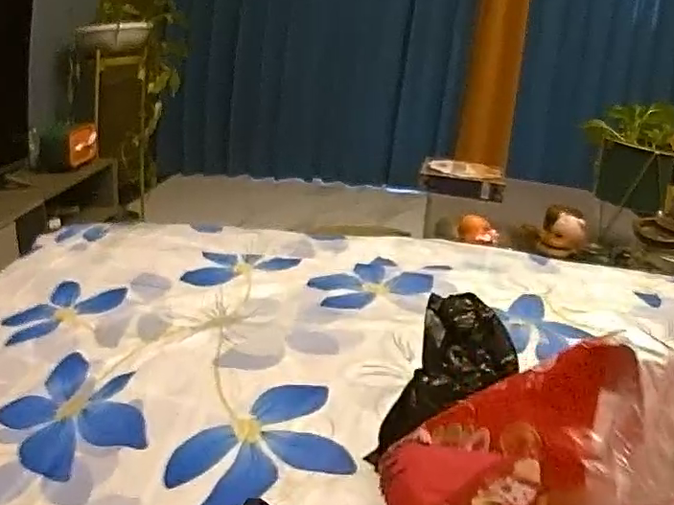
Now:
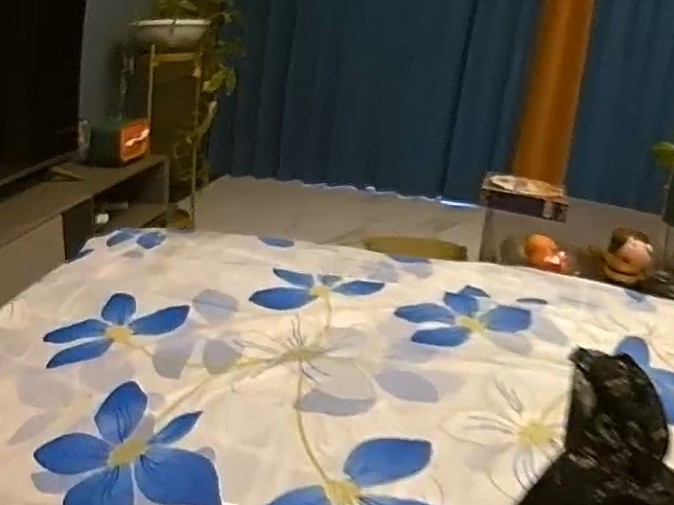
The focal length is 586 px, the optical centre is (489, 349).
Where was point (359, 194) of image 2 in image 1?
[306, 186]
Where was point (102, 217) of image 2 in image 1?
[54, 221]
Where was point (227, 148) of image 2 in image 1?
[176, 147]
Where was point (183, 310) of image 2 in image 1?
[122, 292]
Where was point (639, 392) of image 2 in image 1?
[484, 324]
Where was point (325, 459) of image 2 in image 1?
[236, 404]
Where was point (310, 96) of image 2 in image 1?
[254, 92]
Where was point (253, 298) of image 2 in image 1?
[184, 278]
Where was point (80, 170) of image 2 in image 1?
[31, 176]
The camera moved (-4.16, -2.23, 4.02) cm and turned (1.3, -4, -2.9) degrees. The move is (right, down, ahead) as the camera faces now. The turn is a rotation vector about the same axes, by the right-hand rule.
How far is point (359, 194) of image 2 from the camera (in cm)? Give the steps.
Match in image 1: (306, 186)
Lens distortion: too large to triangulate
Depth by eye: about 299.7 cm
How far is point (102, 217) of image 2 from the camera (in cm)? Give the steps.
Match in image 1: (54, 221)
Lens distortion: too large to triangulate
Depth by eye: about 150.3 cm
